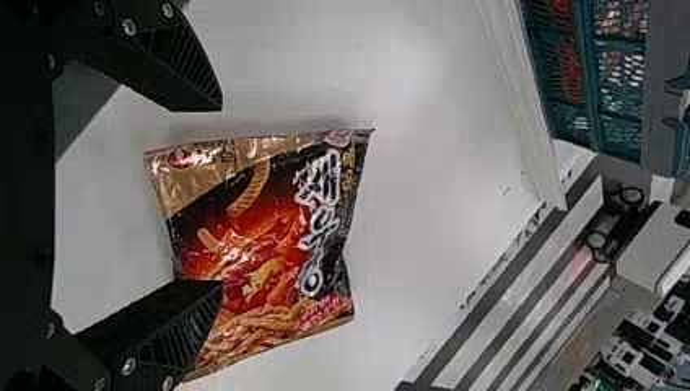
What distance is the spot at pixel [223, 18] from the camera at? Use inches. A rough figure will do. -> 9 inches.
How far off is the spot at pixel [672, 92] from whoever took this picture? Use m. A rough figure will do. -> It's about 0.31 meters away.
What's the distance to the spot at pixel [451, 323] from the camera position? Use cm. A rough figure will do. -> 254 centimeters or so.
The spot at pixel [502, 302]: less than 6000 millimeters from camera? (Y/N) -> Y
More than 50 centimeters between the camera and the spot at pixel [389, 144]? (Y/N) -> N
